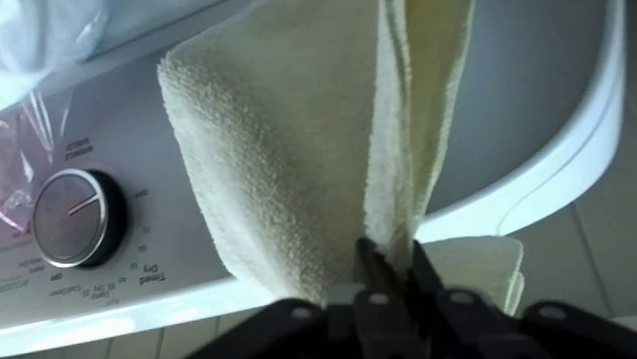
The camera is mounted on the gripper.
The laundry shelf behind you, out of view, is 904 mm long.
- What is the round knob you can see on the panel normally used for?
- It is turned to choose a setting on the machine.
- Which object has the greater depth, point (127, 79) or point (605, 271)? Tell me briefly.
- Looks like point (605, 271).
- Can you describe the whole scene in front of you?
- My dark gripper is at the bottom of the view, with a pale cream cloth hanging in front of a grey appliance panel. The panel has a round dial with printed settings around it, and some clear plastic lies at the left. Tiled flooring shows beyond the appliance's white edge.
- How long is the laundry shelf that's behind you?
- 904 mm
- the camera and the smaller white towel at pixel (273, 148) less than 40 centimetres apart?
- yes
